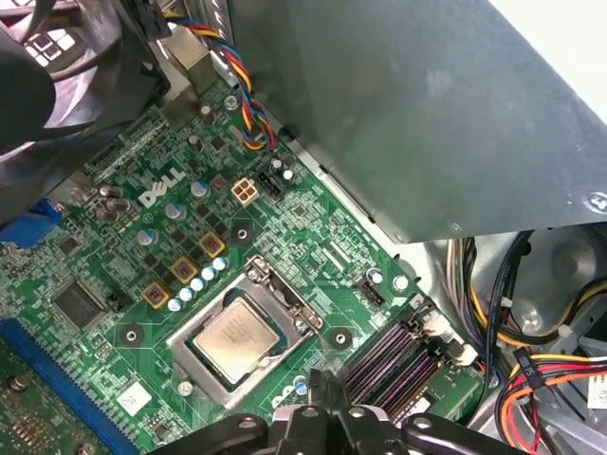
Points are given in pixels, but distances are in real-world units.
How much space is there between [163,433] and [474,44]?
20.5 cm

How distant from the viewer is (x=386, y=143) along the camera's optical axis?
13.4 centimetres

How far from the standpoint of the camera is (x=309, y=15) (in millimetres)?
111

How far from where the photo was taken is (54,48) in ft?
0.453

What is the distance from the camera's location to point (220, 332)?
0.611ft

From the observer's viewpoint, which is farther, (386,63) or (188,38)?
(188,38)

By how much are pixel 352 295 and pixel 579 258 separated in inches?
5.75

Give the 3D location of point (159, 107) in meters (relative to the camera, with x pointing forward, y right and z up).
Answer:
(0.167, -0.065, 0.056)

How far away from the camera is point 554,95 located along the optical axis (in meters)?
0.067

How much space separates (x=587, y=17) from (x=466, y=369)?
0.181 m

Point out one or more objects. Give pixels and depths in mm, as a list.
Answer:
- small silver square cpu [238,337]: 187 mm

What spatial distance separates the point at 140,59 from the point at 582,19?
0.404 ft

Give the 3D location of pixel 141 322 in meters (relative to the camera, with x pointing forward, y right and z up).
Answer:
(0.189, -0.082, -0.046)

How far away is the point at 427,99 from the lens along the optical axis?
97mm

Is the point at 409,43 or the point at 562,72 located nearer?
the point at 562,72

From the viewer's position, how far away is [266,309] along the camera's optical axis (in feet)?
0.629

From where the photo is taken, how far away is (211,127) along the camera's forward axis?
0.200m

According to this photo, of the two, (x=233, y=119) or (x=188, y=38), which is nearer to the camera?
(x=188, y=38)
